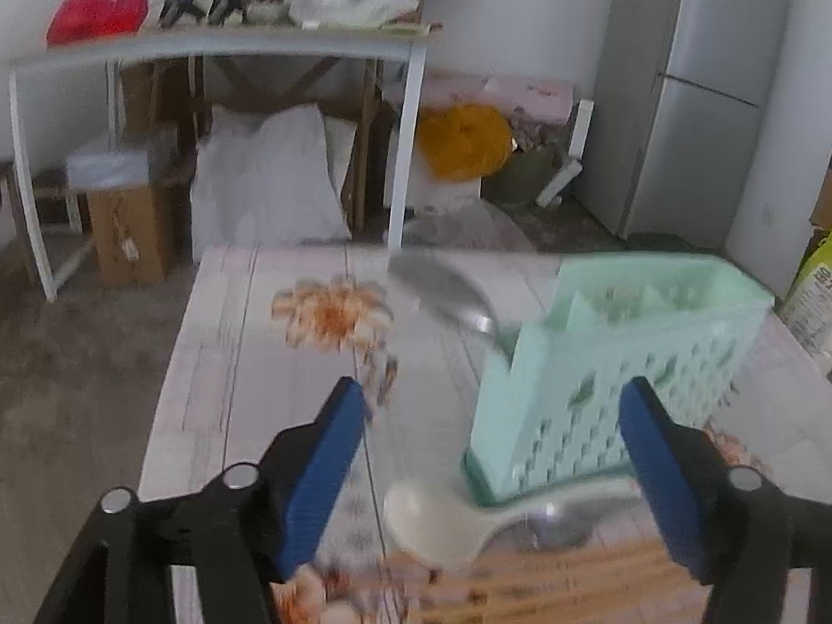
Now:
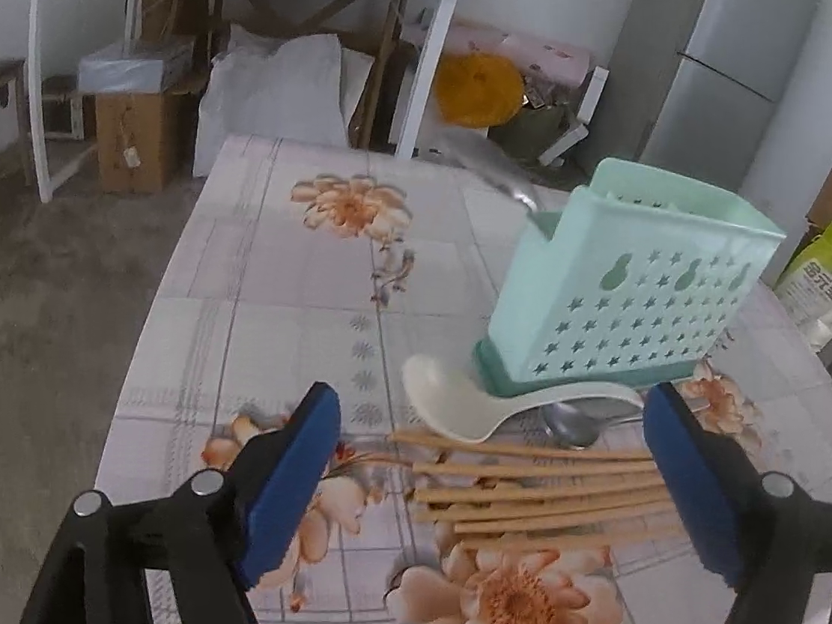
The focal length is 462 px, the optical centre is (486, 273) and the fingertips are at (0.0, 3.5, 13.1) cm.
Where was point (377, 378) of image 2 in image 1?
[365, 501]
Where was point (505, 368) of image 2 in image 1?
[488, 482]
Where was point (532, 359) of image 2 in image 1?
[512, 475]
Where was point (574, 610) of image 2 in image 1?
out of view
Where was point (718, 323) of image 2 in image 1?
[712, 395]
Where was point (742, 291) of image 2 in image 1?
[734, 362]
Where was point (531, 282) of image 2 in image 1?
[498, 408]
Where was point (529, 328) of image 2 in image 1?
[503, 450]
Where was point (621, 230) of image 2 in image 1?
[580, 357]
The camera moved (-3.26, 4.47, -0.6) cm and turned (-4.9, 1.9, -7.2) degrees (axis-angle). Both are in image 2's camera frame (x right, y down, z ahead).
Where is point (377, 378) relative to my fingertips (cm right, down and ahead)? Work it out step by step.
Match in image 1: (365, 501)
Lens distortion: too large to triangulate
Depth by eye ≈ 26.2 cm
Right of the camera ≈ -6.5 cm
Down from the camera ≈ 6.2 cm
Offset = (right, down, depth) - fingertips = (-6.5, 6.2, 26.2) - (0.0, 3.5, 13.1) = (-6.5, 2.7, 13.1) cm
Between the fingers? no
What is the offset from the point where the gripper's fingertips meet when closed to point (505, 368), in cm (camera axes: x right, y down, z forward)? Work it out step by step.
Match in image 1: (488, 482)
Lens distortion: too large to triangulate
Depth by eye ≈ 27.0 cm
Right of the camera = (x - centre x) · depth / focal length = (505 - 486) · 27.0 / 462 = 1.1 cm
Down from the camera = (y - centre y) · depth / focal length = (368 - 273) · 27.0 / 462 = 5.6 cm
Offset = (right, down, depth) - fingertips = (1.1, 5.6, 27.0) - (0.0, 3.5, 13.1) = (1.1, 2.1, 13.9) cm
Between the fingers? no
